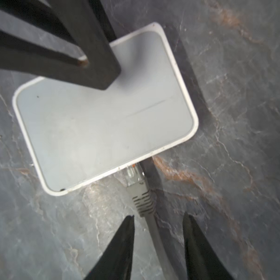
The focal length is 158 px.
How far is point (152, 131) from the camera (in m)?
0.093
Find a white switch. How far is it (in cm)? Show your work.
Location: (101, 121)
Edge pixels: (27, 145), (181, 76)
Size in the image = √((181 − 27)² + (145 − 76)²) = 169 px
Physical size ≈ 10.2 cm
Distance = focal length × physical size ÷ size in the image = 158 × 10.2 ÷ 169 = 9.5 cm
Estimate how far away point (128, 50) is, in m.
0.095
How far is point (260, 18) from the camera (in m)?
0.114
